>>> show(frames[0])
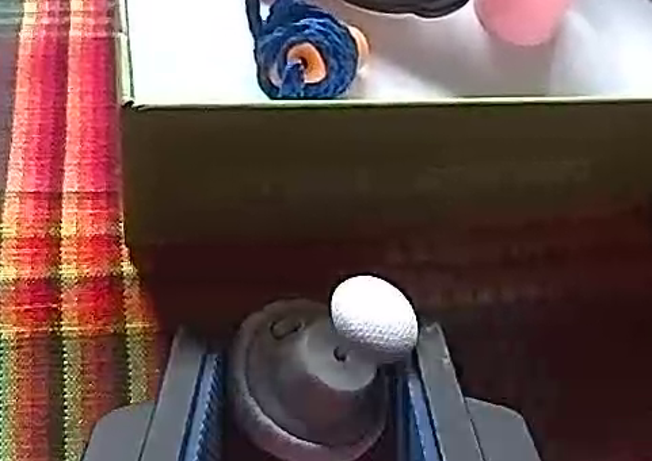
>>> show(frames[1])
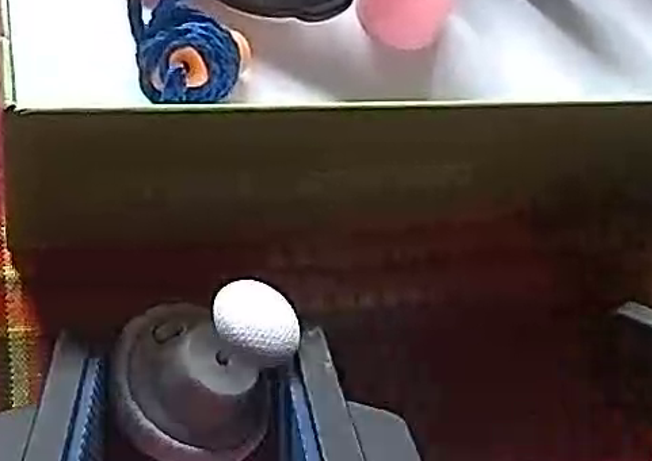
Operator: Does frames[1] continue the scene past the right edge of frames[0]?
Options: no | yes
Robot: yes
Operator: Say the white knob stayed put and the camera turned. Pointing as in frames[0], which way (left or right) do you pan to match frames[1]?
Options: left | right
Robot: right
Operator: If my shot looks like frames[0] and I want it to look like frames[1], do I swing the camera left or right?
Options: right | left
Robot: right
